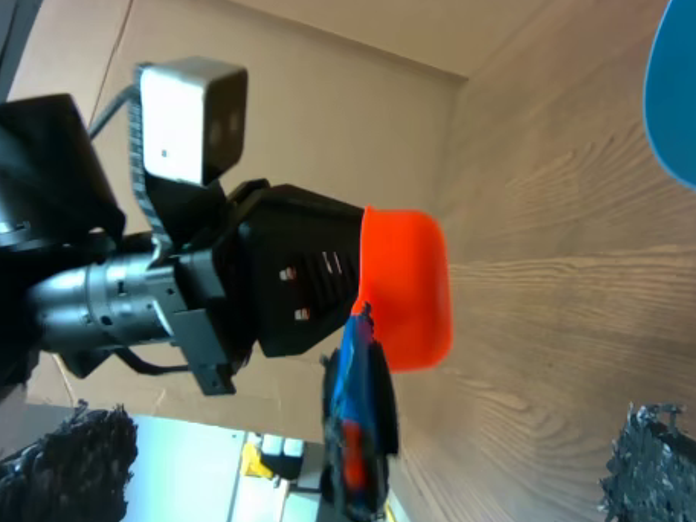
Q1. Estimate how far from the lens point (585,284) is.
[a] 1673mm [b] 884mm [c] 3166mm [d] 467mm
A1. [d] 467mm

Q2. What's the straight distance from point (618,148) over to point (631,490)?
[a] 694mm [b] 449mm [c] 290mm
A2. [b] 449mm

Q3. Can you estimate how far point (585,284) is from point (16,180)?
[a] 451mm [b] 299mm [c] 1025mm [d] 680mm
A3. [a] 451mm

Q4. Work out which of point (631,490) and point (618,148) is closer to the camera.
[a] point (618,148) [b] point (631,490)
A4. [b] point (631,490)

